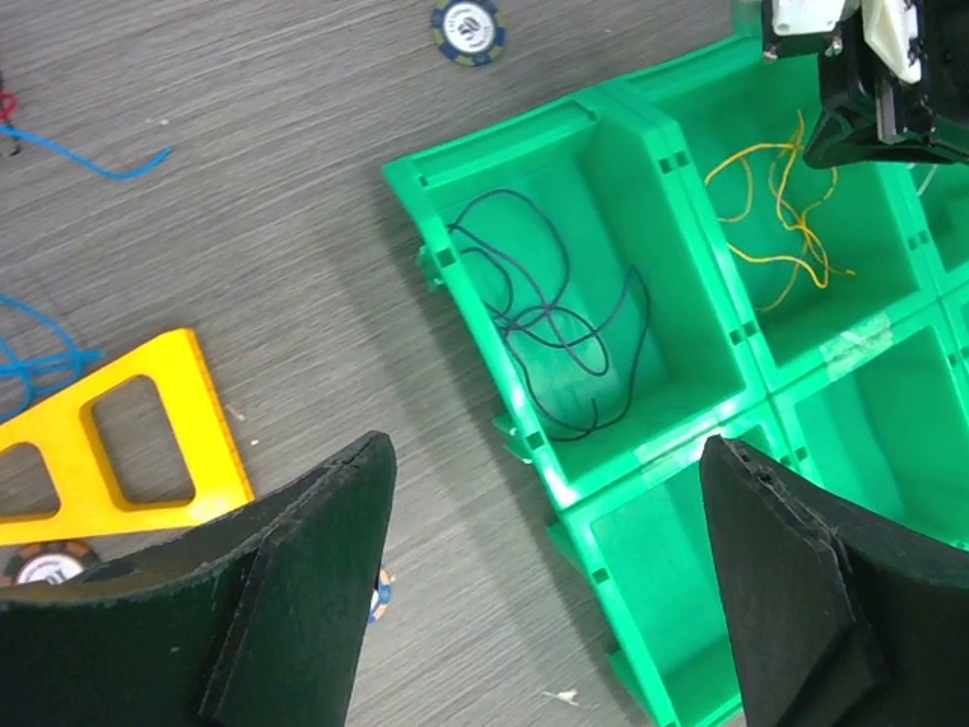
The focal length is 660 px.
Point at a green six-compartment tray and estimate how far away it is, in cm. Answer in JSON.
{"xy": [928, 382], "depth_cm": 37.6}
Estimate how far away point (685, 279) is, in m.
0.327
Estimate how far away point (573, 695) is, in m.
0.386
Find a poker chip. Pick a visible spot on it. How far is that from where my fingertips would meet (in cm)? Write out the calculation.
Where the fingertips would meet: at (555, 445), depth ≈ 14.9 cm
Poker chip: at (477, 37), depth ≈ 35.7 cm
Forward = object depth - fingertip depth = 35.7 - 14.9 = 20.8 cm
Right of the fingertips ≈ -4.7 cm
Down from the fingertips ≈ -19.8 cm
Total distance = √(forward² + right² + down²) = √(20.8² + (-4.7)² + (-19.8)²) = 29.1 cm
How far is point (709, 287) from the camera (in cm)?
31.4
